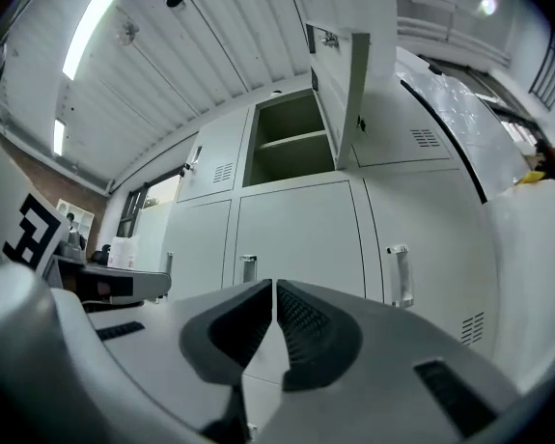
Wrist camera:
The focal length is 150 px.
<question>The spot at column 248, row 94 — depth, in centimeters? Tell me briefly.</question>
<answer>The range from the camera to the spot at column 248, row 94 is 126.4 centimeters.</answer>
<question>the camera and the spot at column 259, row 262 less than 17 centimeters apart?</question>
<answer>No</answer>
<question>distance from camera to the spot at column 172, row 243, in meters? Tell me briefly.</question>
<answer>The spot at column 172, row 243 is at a depth of 0.415 meters.</answer>
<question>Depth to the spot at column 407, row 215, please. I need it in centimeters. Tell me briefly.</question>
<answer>In camera coordinates, the spot at column 407, row 215 has a depth of 22.8 centimeters.</answer>
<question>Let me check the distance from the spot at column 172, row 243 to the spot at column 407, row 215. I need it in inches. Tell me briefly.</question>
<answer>The spot at column 172, row 243 and the spot at column 407, row 215 are 24.7 inches apart.</answer>
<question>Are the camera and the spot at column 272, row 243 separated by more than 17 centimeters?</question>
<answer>Yes</answer>
